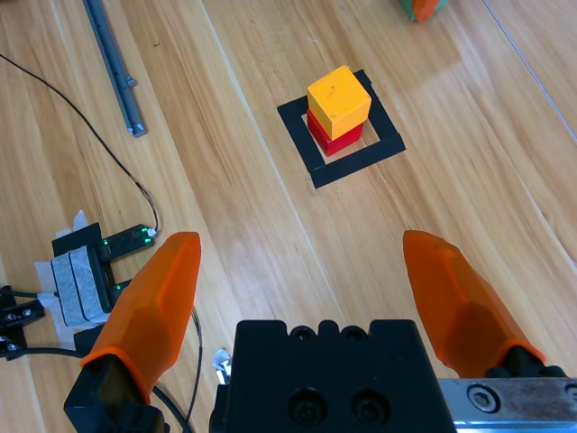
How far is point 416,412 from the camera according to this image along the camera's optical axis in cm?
6.3

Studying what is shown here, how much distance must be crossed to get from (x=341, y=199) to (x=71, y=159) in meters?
0.306

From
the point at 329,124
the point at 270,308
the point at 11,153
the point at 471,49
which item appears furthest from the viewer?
the point at 11,153

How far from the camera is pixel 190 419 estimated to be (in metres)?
0.337

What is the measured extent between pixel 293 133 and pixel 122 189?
0.196 metres

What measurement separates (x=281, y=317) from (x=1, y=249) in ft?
1.047

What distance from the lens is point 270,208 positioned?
366mm

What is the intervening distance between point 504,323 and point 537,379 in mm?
18

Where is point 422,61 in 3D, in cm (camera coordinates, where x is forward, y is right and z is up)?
(37.9, 14.5, 17.5)

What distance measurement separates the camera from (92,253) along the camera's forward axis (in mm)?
356

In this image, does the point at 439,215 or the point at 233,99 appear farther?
the point at 233,99

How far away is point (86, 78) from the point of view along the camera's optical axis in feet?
1.356

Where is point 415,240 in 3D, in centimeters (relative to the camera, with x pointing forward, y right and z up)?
(13.6, 4.9, -0.6)

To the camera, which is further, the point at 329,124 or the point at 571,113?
the point at 571,113

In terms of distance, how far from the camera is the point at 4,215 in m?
0.392

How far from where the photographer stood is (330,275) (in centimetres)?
34.9

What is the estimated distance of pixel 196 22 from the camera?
0.413 m

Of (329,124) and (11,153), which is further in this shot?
(11,153)

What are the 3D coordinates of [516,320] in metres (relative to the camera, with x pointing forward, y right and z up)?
(0.327, 0.213, -0.090)

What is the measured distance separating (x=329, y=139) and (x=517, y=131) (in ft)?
0.648

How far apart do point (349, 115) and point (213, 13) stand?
23.8 cm

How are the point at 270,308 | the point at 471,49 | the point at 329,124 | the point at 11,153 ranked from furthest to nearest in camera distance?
the point at 11,153, the point at 471,49, the point at 270,308, the point at 329,124

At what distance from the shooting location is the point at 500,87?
36.6 centimetres
